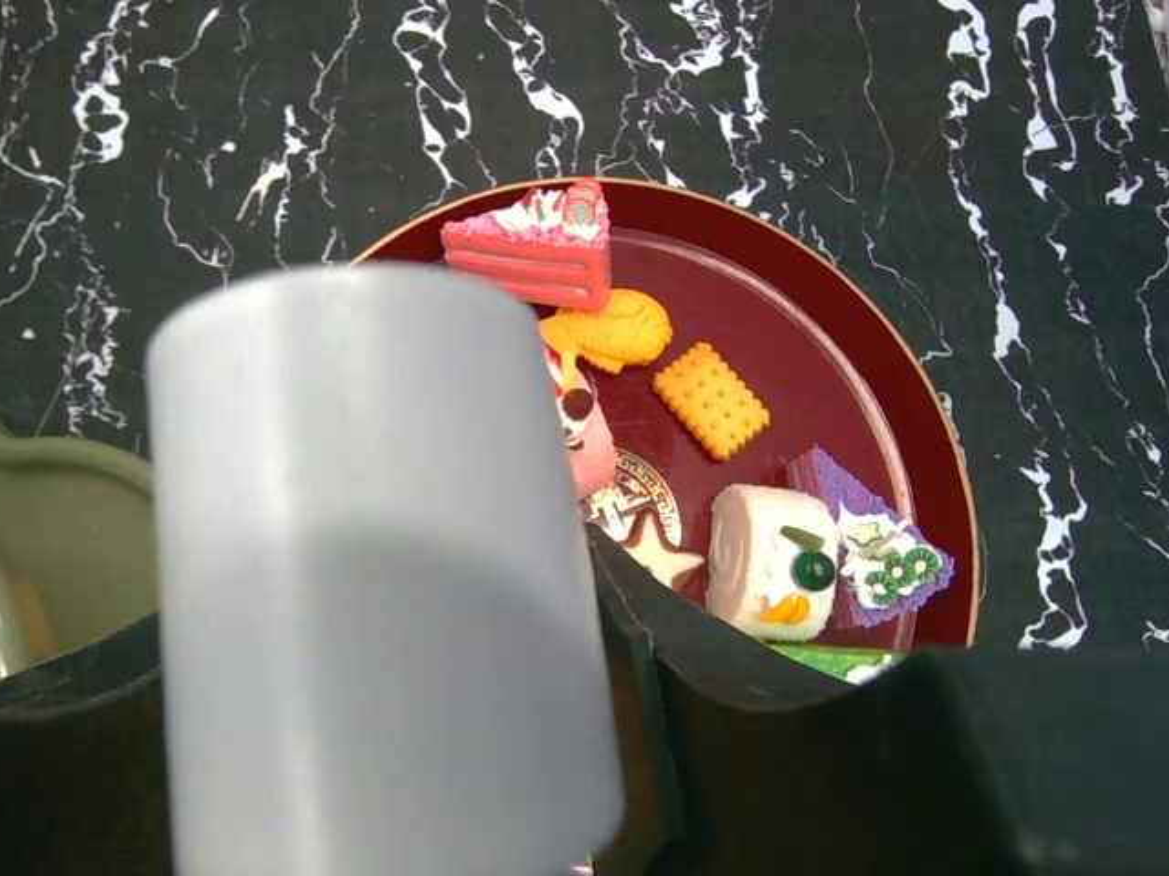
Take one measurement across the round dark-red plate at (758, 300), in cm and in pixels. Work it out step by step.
True span ≈ 11.9 cm
Opposite edges: (668, 487), (898, 338)
Span in the image = √((898 − 668)² + (487 − 338)²) = 274 px
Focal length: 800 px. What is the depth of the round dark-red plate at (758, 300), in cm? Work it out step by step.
Distance = focal length × true span / span in the image = 800 × 11.9 / 274 = 34.7 cm
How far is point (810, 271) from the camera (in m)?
0.352
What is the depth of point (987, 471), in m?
0.353
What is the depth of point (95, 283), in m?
0.359
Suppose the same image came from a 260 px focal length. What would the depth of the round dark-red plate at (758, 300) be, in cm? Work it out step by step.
Distance = focal length × true span / span in the image = 260 × 11.9 / 274 = 11.3 cm
